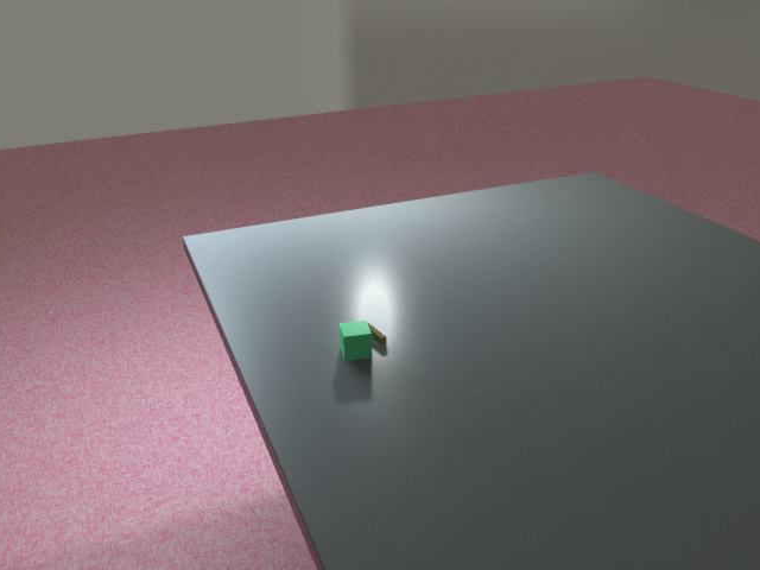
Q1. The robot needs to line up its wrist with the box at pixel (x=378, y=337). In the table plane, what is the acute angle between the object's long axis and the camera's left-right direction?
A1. 58 degrees

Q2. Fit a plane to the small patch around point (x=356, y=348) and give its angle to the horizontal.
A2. 90 degrees

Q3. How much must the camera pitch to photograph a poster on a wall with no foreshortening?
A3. 26 degrees

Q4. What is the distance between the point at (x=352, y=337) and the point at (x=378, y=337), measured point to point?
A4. 68 millimeters

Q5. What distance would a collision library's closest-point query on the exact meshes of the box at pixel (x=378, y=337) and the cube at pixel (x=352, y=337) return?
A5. 16 millimeters

